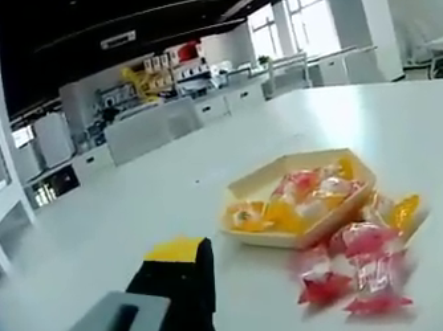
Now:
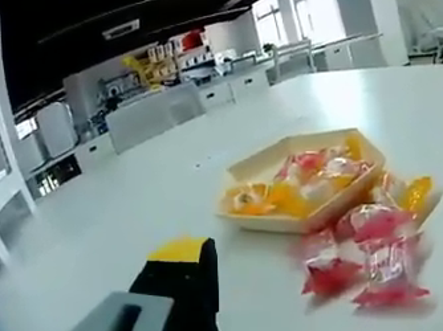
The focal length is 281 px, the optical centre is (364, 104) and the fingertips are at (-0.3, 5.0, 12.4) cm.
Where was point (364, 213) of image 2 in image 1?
[353, 231]
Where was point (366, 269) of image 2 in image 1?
[356, 281]
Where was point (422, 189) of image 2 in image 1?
[409, 208]
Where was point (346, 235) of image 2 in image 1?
[338, 250]
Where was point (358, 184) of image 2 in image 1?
[349, 203]
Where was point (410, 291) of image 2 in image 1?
[396, 301]
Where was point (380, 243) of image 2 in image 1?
[368, 258]
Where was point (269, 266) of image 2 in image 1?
[268, 278]
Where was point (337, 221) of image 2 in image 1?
[330, 238]
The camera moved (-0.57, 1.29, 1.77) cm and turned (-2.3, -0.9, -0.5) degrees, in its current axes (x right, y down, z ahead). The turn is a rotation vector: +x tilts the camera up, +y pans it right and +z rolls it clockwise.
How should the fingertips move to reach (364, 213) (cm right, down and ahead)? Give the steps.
In image 1: (353, 231)
Lens distortion: too large to triangulate
Depth ≈ 21.4 cm
Right of the camera ≈ 0.0 cm
Down from the camera ≈ 8.8 cm
From the fingertips = (right, down, depth) - fingertips = (0.0, 8.8, 21.4) - (-0.3, 5.0, 12.4) = (0.3, 3.8, 9.0) cm
Would closing now pinch that exact spot? no
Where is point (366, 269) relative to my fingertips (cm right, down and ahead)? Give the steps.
In image 1: (356, 281)
Lens distortion: too large to triangulate
Depth ≈ 16.8 cm
Right of the camera ≈ 0.2 cm
Down from the camera ≈ 11.3 cm
From the fingertips = (right, down, depth) - fingertips = (0.2, 11.3, 16.8) - (-0.3, 5.0, 12.4) = (0.5, 6.3, 4.4) cm
Would closing now pinch that exact spot? no
